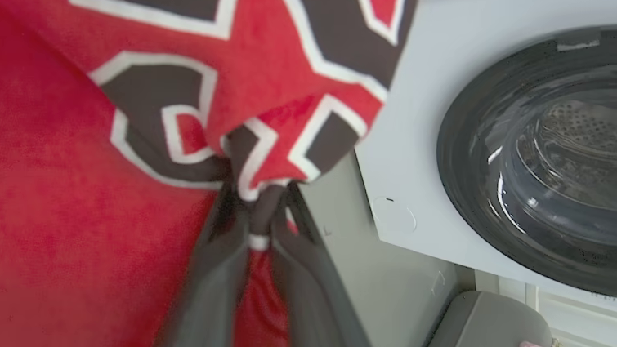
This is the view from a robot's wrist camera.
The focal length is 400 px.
The actual distance between the spot at <409, 184> and the spot at <382, 223> is close to one hundred forty-seven millimetres.
Going straight from the spot at <524, 145> to the spot at <469, 26> covers two hundred twenty-seven millimetres.
From the lens, the spot at <529, 1> is about six hundred twenty-one millimetres away.
The z-distance from the camera to the spot at <601, 292> is eight hundred one millimetres.
